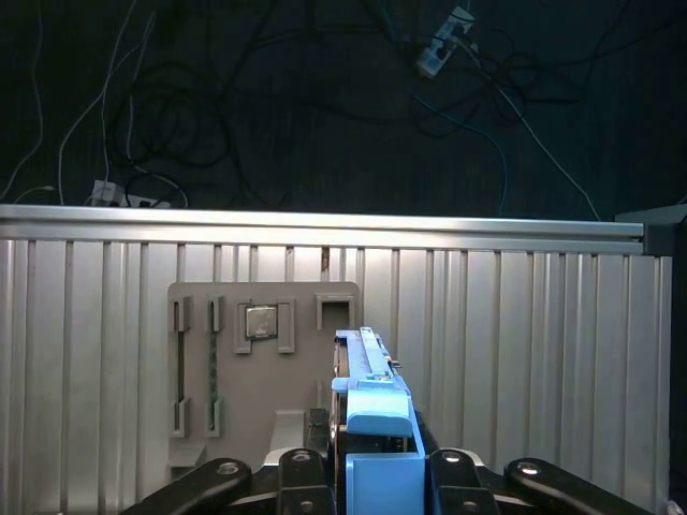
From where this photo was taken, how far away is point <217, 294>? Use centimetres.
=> Around 45.5 cm.
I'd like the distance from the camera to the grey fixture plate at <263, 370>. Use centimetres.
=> Around 46.3 cm.
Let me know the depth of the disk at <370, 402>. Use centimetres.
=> Around 11.9 cm.
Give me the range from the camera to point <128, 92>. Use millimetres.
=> Around 1267 mm.
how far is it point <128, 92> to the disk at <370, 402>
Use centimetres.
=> Around 143.4 cm.
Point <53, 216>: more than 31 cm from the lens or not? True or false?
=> True.
